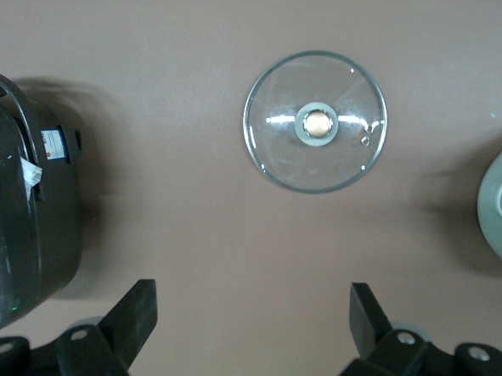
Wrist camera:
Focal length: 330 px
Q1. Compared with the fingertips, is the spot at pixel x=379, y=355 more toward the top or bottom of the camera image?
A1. bottom

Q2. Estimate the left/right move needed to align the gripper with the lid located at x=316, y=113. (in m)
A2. 0.076 m right

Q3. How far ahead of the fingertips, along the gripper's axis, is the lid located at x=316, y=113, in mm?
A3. around 368 mm

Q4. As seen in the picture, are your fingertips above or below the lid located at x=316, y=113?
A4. below

